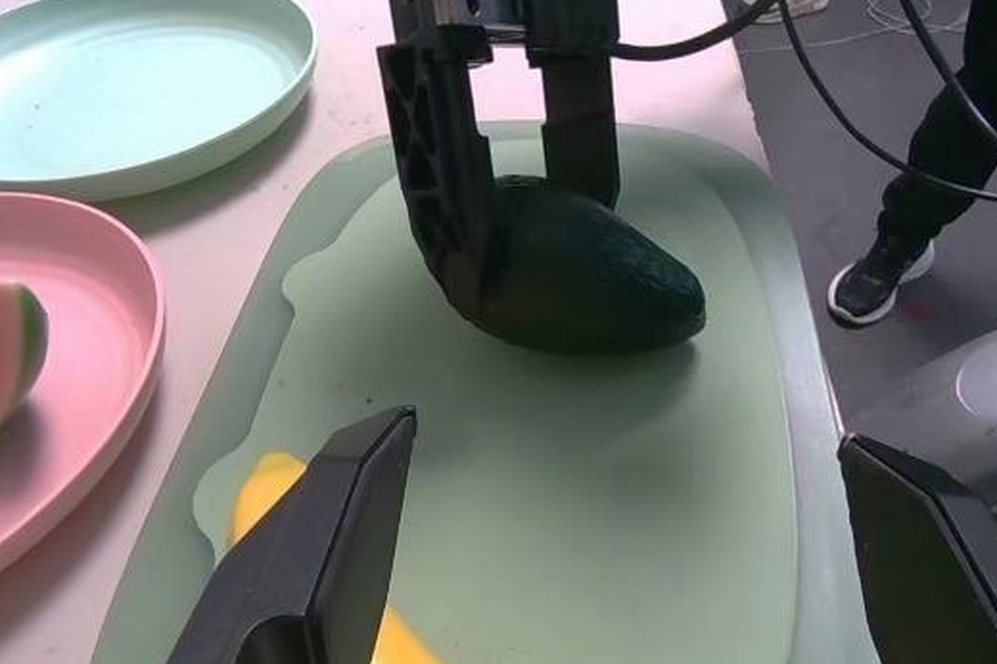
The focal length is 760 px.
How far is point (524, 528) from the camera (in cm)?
20.6
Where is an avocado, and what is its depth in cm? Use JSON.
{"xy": [576, 281], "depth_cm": 21.1}
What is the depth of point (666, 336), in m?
0.223
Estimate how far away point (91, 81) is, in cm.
36.5
